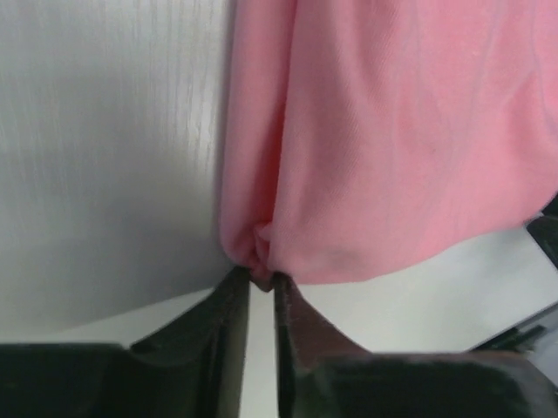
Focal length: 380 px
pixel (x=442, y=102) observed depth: 141 mm
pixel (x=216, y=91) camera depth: 103 mm
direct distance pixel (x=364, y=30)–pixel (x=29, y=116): 87 mm
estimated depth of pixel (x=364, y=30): 103 mm
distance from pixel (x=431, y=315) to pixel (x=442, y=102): 193 mm
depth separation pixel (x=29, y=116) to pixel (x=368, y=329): 153 mm
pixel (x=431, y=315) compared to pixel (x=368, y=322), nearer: pixel (x=368, y=322)
